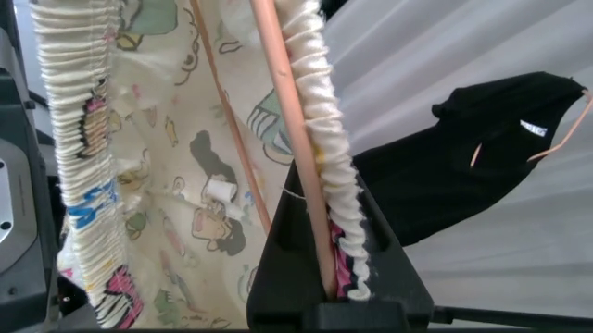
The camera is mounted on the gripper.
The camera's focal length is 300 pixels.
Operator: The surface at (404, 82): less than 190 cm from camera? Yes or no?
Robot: Yes.
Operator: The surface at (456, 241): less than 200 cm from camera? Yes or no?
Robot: Yes.
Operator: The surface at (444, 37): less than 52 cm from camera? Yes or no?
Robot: No.
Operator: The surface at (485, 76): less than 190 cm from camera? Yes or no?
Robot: Yes.
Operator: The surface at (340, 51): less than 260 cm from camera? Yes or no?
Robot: Yes.
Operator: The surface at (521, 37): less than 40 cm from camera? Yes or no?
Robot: No.
